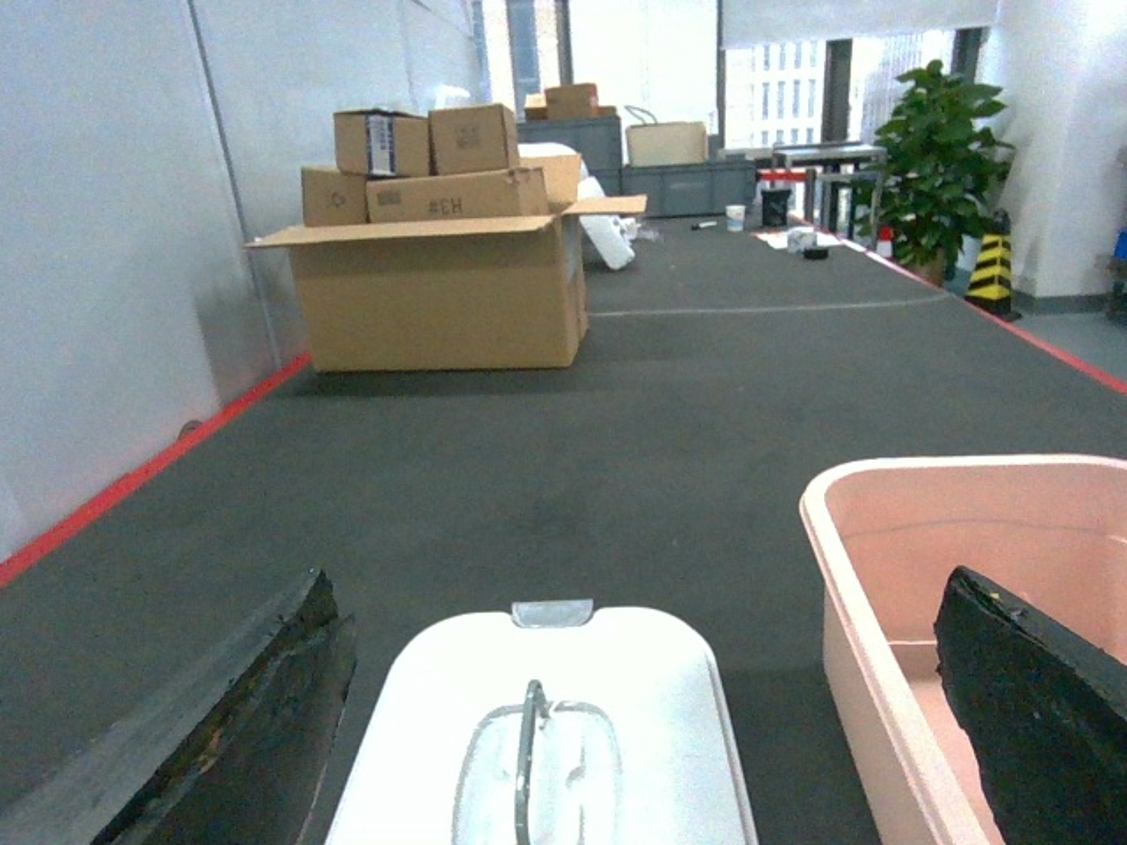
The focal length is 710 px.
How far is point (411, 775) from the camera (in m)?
0.435
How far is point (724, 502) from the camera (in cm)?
73.9
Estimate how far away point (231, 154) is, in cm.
116.1
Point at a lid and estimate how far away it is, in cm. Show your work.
Location: (599, 705)
Edges: (370, 722), (731, 722)
Size in pixels = 731 − 370 = 361 px
Actual size ≈ 23.9 cm
Depth = focal length × actual size / size in pixels = 710 × 23.9 / 361 = 47.0 cm
